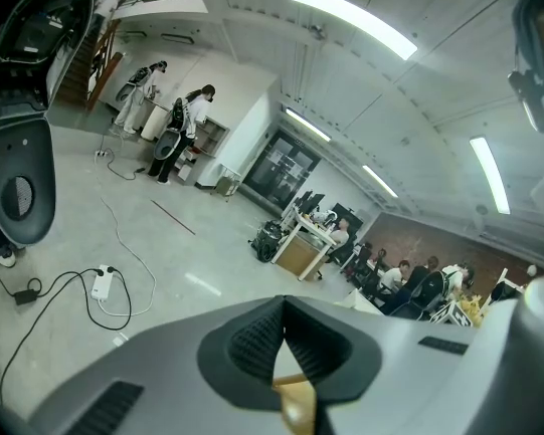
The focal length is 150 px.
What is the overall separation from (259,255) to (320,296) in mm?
1063

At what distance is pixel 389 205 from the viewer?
154.75 inches

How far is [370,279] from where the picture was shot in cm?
235.2

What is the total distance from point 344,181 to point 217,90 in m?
3.951

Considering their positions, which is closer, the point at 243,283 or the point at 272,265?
the point at 243,283

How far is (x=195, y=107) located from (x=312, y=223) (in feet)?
7.831

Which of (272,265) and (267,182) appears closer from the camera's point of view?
(272,265)

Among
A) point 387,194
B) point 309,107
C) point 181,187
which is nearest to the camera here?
point 181,187

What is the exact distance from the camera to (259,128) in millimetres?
3508

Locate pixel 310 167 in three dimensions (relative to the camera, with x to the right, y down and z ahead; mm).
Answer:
(1105, -1477, 4230)

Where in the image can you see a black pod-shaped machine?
(14, 165)

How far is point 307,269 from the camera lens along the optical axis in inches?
79.35

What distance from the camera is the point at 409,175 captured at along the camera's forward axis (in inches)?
97.55

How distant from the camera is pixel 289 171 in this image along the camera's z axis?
4.299 m

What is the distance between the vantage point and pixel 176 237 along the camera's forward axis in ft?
4.330

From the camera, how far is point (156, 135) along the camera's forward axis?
256.9cm

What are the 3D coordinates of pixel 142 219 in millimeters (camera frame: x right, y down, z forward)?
(-1207, 14, 1184)

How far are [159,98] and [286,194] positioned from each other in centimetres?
402.7
